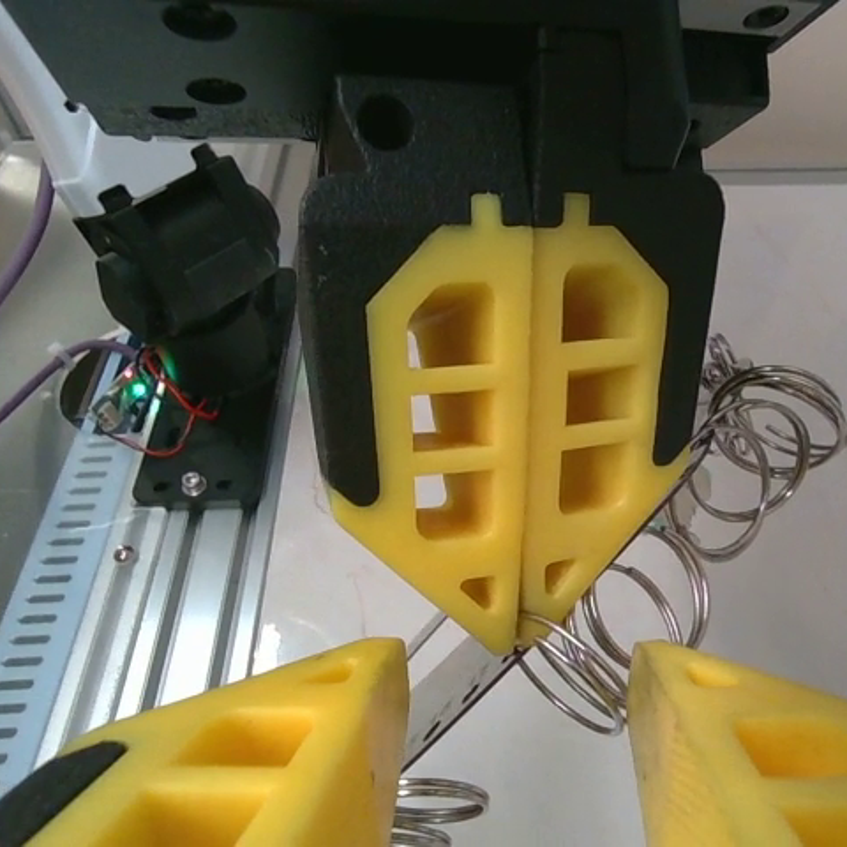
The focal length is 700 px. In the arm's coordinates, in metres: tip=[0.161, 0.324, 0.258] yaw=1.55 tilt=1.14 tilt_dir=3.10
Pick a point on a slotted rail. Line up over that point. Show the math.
Slotted rail: at (108, 618)
Going straight down, the gripper lands at: (518, 679)
Error right in the image ~ -0.195 m
Error up in the image ~ 0.105 m
Image right, in the arm's axes = (cos(yaw), sin(yaw)) = (cos(1.55), sin(1.55)) = (0.021, 1.000)
Image up, in the arm's axes = (-sin(yaw), cos(yaw)) = (-1.000, 0.021)
Move = error right * image right + error up * image up = -0.195 * (0.021, 1.000) + 0.105 * (-1.000, 0.021) = (-0.109, -0.193) m
Target = tip + move = (0.161, 0.324) + (-0.109, -0.193) = (0.052, 0.131) m
Length of the move = sqrt((-0.109)**2 + (-0.193)**2) = 0.222 m
Lined up before the move (within 0.02 m)? 0.222 >= 0.02, so no
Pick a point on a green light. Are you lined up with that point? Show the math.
Green light: at (140, 390)
Going straight down, the gripper lands at: (518, 679)
Error right in the image ~ -0.217 m
Error up in the image ~ 0.240 m
Image right, in the arm's axes = (cos(yaw), sin(yaw)) = (cos(1.55), sin(1.55)) = (0.021, 1.000)
Image up, in the arm's axes = (-sin(yaw), cos(yaw)) = (-1.000, 0.021)
Move = error right * image right + error up * image up = -0.217 * (0.021, 1.000) + 0.240 * (-1.000, 0.021) = (-0.245, -0.212) m
Target = tip + move = (0.161, 0.324) + (-0.245, -0.212) = (-0.084, 0.112) m
Length of the move = sqrt((-0.245)**2 + (-0.212)**2) = 0.324 m
Lined up (within 0.02 m)? 0.324 >= 0.02, so no
